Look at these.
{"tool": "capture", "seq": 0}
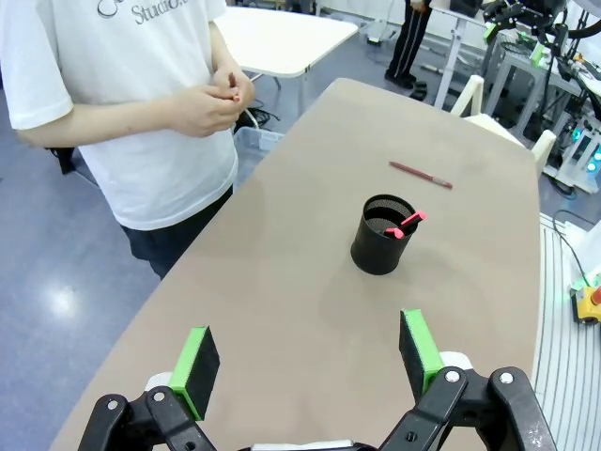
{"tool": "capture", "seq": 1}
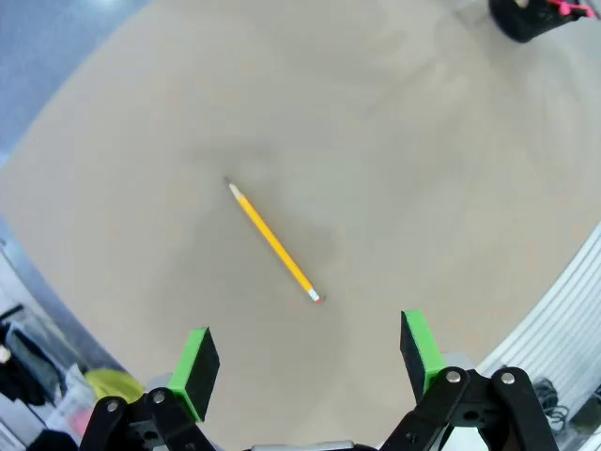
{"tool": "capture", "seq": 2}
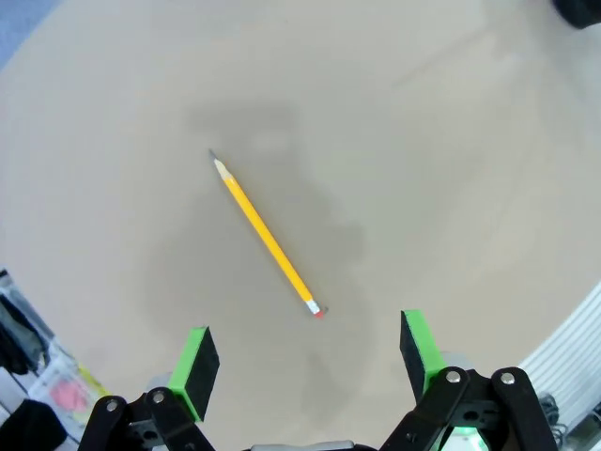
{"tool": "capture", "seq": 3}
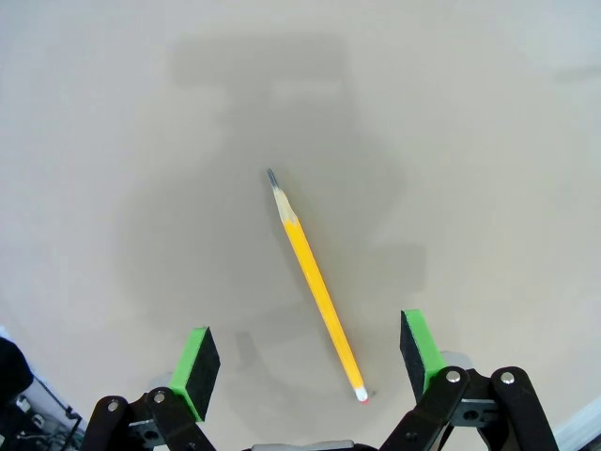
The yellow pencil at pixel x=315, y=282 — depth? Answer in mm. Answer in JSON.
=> {"result_mm": 172}
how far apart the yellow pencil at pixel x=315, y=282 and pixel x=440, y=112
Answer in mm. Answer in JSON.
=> {"result_mm": 106}
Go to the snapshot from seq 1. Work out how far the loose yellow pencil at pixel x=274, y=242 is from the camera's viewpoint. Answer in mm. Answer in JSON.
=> {"result_mm": 339}
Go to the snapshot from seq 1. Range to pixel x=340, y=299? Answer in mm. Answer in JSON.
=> {"result_mm": 360}
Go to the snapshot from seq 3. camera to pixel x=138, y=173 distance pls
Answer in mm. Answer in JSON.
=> {"result_mm": 157}
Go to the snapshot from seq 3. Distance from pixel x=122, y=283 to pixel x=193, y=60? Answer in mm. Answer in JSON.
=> {"result_mm": 128}
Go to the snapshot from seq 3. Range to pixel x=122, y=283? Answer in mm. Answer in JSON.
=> {"result_mm": 178}
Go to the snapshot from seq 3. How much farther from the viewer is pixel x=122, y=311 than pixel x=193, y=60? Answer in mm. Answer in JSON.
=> {"result_mm": 45}
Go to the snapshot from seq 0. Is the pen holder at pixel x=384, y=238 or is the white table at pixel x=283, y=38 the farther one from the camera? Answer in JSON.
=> {"result": "white table"}
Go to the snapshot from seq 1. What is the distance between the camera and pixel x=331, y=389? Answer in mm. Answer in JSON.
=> {"result_mm": 376}
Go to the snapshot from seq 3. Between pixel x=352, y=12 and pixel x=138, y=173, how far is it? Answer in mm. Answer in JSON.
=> {"result_mm": 130}
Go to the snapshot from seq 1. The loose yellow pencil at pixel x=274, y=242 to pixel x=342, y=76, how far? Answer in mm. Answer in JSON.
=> {"result_mm": 186}
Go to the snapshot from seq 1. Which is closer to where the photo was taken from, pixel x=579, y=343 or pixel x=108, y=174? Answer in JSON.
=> {"result": "pixel x=108, y=174"}
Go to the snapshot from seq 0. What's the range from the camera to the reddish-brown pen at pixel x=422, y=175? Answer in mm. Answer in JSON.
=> {"result_mm": 675}
